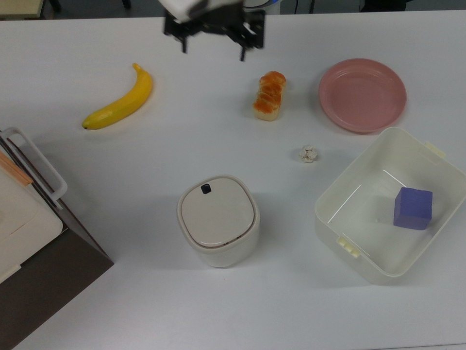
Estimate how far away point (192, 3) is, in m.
0.508
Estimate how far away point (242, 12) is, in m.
0.624
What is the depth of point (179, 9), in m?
0.501
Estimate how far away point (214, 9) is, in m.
0.560
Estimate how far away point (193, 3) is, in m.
0.510
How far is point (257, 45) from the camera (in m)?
0.666
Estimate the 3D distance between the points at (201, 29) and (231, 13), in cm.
7.1
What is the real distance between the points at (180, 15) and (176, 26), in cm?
15.0
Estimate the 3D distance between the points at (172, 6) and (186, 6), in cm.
1.6
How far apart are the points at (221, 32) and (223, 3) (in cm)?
9.5
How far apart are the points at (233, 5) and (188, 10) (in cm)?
7.4
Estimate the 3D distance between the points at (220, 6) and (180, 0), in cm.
7.0
